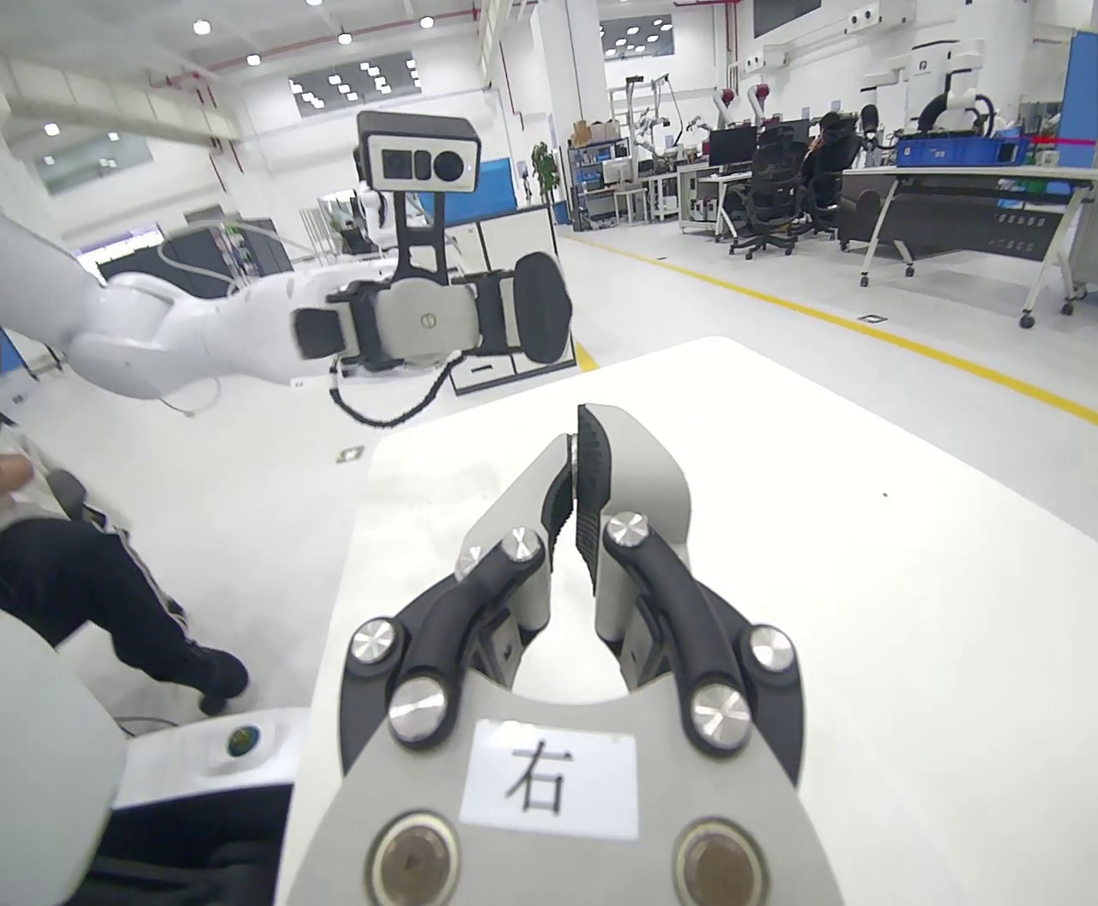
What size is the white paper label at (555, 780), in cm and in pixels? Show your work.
Real size ≈ 2.3 cm
Edges: (467, 770), (637, 790)
Apparent size = √((637 - 467)² + (790 - 770)²) = 171 px
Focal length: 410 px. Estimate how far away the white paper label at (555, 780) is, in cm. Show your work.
Distance = focal length × real size / apparent size = 410 × 2.3 / 171 = 5.5 cm
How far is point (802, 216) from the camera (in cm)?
369.8
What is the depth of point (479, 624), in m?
0.076
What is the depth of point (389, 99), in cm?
536.1
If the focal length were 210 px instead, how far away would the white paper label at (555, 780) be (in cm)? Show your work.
Distance = focal length × real size / apparent size = 210 × 2.3 / 171 = 2.8 cm
